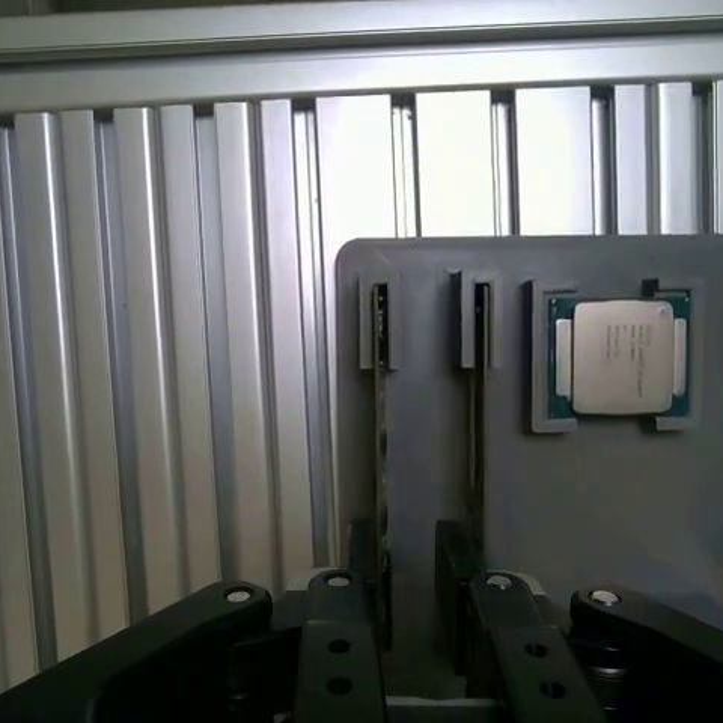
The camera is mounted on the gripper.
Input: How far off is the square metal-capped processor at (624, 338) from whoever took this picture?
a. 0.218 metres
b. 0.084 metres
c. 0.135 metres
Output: a
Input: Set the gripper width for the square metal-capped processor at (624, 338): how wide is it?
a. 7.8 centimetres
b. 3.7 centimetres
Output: b
